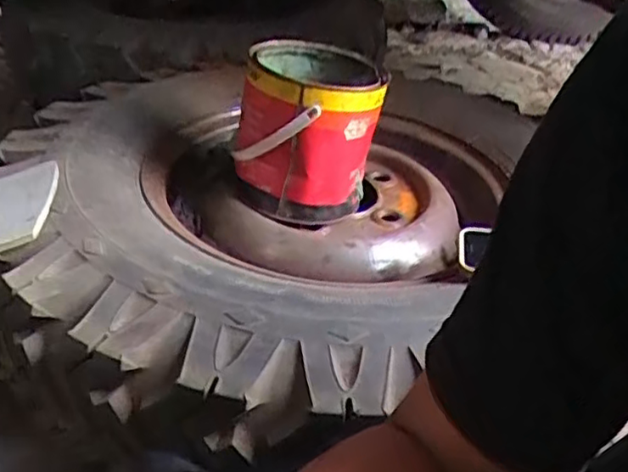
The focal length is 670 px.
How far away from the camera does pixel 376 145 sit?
768mm

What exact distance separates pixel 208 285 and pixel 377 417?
0.17 m

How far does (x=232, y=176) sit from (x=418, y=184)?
0.23 m

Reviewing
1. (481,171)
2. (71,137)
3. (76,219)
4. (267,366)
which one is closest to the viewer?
(267,366)

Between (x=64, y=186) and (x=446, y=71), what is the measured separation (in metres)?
1.14

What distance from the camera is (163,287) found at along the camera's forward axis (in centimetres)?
54.8

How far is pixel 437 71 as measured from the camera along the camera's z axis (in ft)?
5.10

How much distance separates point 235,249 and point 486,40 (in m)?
1.36

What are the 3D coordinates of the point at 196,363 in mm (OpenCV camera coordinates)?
(-87, 94, 493)

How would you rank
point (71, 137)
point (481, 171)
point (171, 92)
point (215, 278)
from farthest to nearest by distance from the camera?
point (481, 171)
point (171, 92)
point (71, 137)
point (215, 278)

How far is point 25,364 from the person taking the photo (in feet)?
1.87

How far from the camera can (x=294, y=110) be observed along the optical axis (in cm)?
63.2

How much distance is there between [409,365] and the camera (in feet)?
1.68

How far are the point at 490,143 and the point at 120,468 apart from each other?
2.074 feet

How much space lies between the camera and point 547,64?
1.69 meters

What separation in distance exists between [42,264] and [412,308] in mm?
311

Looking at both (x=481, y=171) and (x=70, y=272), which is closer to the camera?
(x=70, y=272)

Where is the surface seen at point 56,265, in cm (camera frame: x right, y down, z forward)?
(-21.6, 2.5, 55.8)

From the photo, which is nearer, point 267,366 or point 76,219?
point 267,366

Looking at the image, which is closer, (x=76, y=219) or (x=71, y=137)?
(x=76, y=219)

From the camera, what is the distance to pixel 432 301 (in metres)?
0.56

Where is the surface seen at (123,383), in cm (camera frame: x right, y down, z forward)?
(-14.5, 11.2, 50.6)

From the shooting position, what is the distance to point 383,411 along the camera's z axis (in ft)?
1.57
